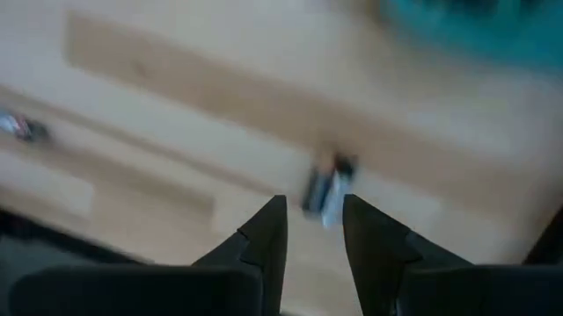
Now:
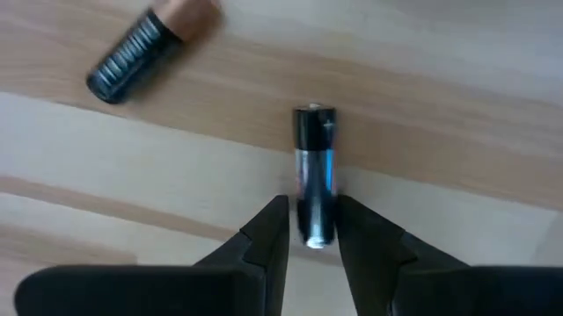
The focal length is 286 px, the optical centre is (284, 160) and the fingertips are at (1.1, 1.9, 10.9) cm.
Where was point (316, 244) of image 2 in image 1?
[329, 222]
